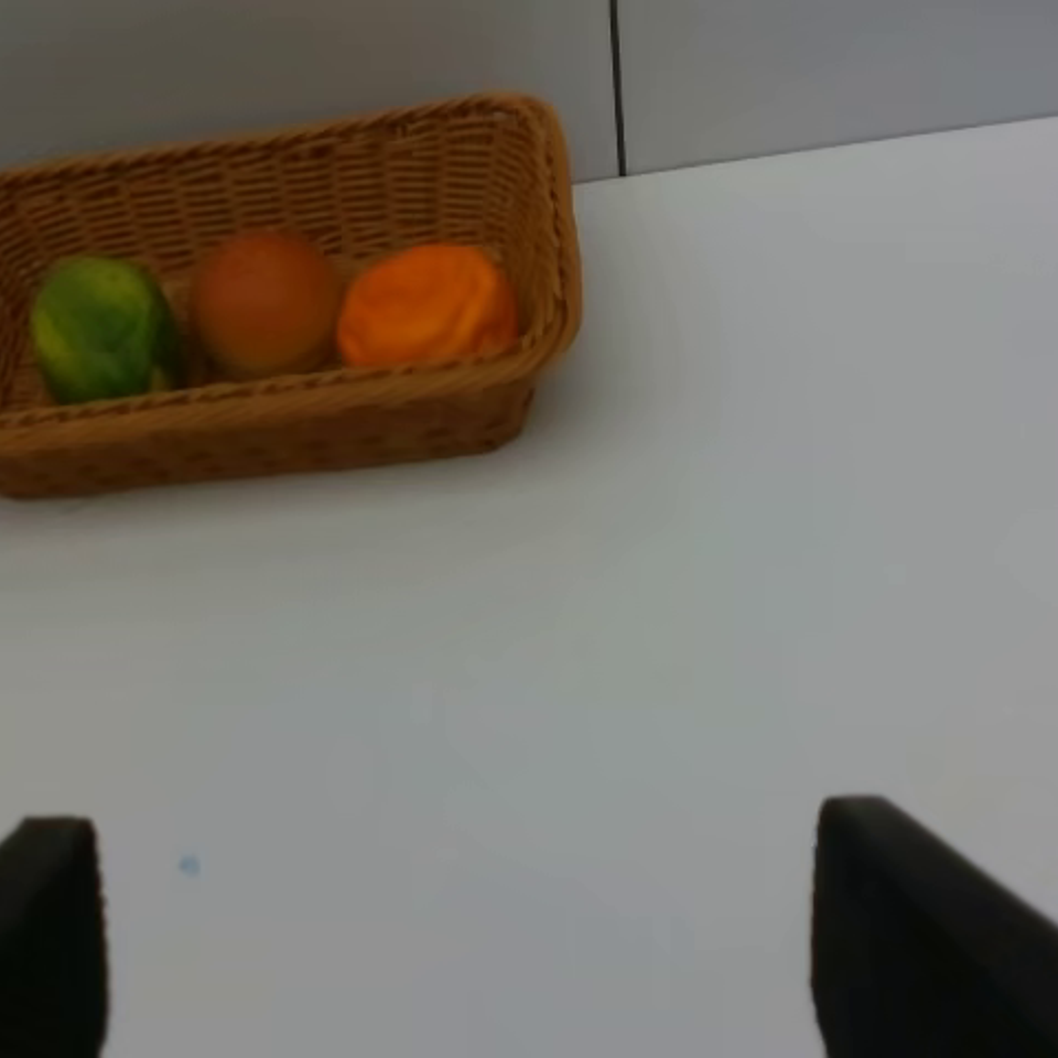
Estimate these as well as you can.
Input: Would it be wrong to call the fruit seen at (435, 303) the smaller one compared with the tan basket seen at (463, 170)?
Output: No.
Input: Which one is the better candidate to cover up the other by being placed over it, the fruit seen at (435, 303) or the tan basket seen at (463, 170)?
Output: The tan basket.
